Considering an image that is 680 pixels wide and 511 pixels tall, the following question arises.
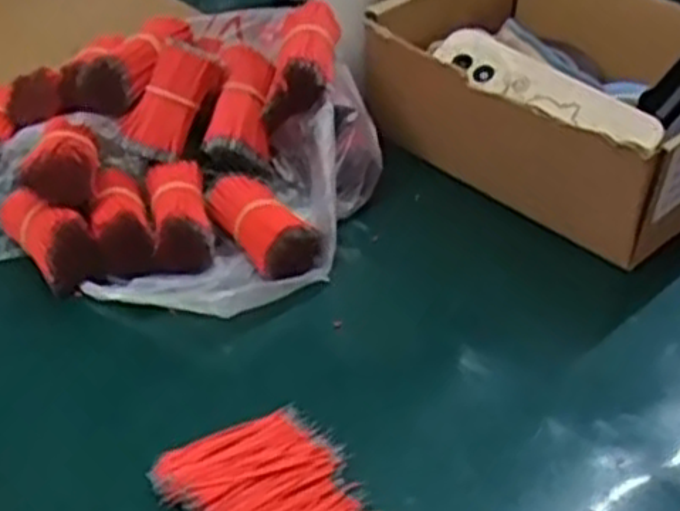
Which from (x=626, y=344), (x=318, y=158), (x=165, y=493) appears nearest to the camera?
(x=165, y=493)

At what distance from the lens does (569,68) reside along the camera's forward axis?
25.03 inches

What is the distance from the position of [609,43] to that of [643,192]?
0.21 meters

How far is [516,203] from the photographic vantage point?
1.877 ft

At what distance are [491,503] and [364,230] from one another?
225mm

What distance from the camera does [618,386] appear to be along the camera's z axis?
1.517ft

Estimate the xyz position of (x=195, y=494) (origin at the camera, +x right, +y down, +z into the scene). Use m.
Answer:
(-0.061, 0.101, 0.388)

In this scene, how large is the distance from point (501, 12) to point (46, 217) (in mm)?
361

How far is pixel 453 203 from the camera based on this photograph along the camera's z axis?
23.34 inches

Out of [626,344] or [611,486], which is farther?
[626,344]

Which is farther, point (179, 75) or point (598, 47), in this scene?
point (598, 47)

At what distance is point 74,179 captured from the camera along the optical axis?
0.49 metres

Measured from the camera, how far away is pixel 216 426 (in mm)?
435

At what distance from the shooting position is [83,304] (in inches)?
19.76

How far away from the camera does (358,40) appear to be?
635 millimetres

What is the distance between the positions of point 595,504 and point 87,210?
300mm

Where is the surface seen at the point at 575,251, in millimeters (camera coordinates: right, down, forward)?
(140, -2, 554)

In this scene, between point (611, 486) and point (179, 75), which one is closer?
point (611, 486)

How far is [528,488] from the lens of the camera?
414 millimetres

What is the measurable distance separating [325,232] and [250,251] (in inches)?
1.71

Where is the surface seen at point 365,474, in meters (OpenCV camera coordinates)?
(0.011, 0.099, 0.416)

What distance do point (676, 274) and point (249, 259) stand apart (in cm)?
24.5

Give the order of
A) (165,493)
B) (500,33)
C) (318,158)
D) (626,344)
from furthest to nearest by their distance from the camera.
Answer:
1. (500,33)
2. (318,158)
3. (626,344)
4. (165,493)
